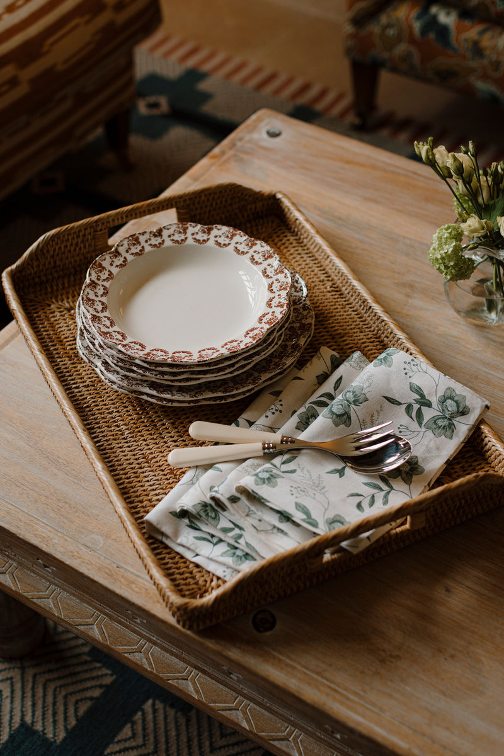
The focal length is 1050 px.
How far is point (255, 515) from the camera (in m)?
0.896
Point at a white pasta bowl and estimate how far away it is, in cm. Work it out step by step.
Position in the image: (186, 294)
Opposite edges: (80, 300), (289, 286)
Size in pixels = sqrt((289 - 80)^2 + (300 - 286)^2) = 209 px
True size ≈ 20.8 cm
Depth = focal length * true size / size in pixels = 1050 * 20.8 / 209 = 104.5 cm
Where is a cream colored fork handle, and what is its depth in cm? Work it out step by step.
Position in the image: (213, 453)
Opposite edges: (167, 458), (262, 448)
Size in pixels = sqrt((262 - 167)^2 + (458 - 448)^2) = 96 px
True size ≈ 8.5 cm
Depth = focal length * true size / size in pixels = 1050 * 8.5 / 96 = 93.0 cm
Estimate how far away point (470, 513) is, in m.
0.933
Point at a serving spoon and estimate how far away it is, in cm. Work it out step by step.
Position in the image: (256, 446)
Opposite edges: (172, 451), (410, 453)
Size in pixels = sqrt((410 - 172)^2 + (453 - 451)^2) = 238 px
True size ≈ 21.1 cm
Depth = focal length * true size / size in pixels = 1050 * 21.1 / 238 = 93.1 cm
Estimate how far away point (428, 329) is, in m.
1.109
